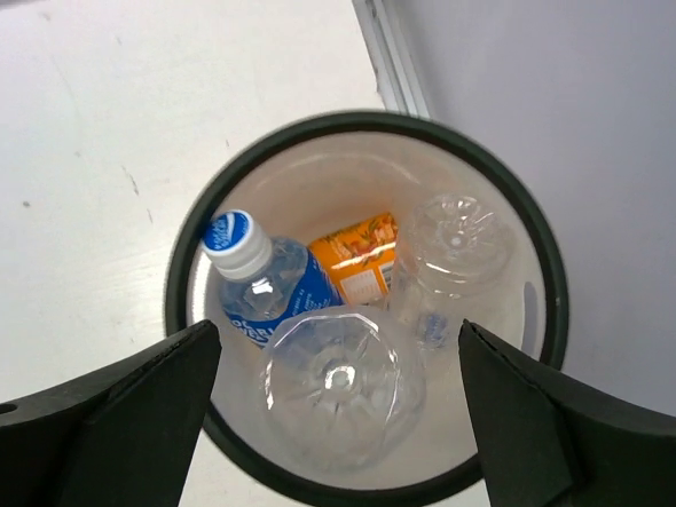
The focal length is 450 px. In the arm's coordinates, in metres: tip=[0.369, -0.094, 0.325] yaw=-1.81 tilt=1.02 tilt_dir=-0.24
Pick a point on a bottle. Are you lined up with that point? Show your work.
Bottle: pixel (274, 280)
Spot straight below the gripper: (343, 334)
Gap right in the picture ≈ -0.036 m
Gap up in the picture ≈ 0.027 m
Picture right, in the arm's axes = (cos(yaw), sin(yaw)) = (cos(-1.81), sin(-1.81)) = (-0.237, -0.972)
Picture up, in the arm's axes = (-sin(yaw), cos(yaw)) = (0.972, -0.237)
Move = gap right × picture right + gap up × picture up = -0.036 × (-0.237, -0.972) + 0.027 × (0.972, -0.237) = (0.035, 0.029) m
Target = tip + move = (0.369, -0.094) + (0.035, 0.029) = (0.404, -0.065) m
Distance to move = √(0.035² + 0.029²) = 0.045 m
Lined up (within 0.02 m)? 0.045 ≥ 0.02, so no
